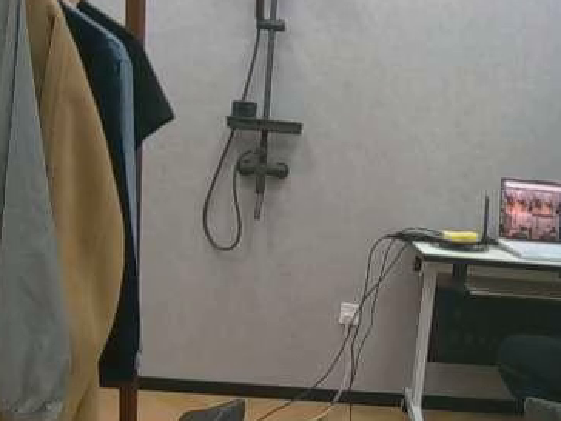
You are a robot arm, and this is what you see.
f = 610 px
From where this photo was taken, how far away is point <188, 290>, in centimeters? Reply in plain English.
Point <188, 290> is at a depth of 240.6 cm.
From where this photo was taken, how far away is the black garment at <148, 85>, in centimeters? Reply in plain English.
The black garment at <148, 85> is at a depth of 115.5 cm.
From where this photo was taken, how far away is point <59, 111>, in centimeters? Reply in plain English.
Point <59, 111> is at a depth of 91.3 cm.
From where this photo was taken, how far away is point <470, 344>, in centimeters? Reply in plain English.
Point <470, 344> is at a depth of 209.3 cm.
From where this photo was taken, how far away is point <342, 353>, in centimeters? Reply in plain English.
Point <342, 353> is at a depth of 237.8 cm.
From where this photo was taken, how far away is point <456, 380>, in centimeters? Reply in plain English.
Point <456, 380> is at a depth of 230.7 cm.
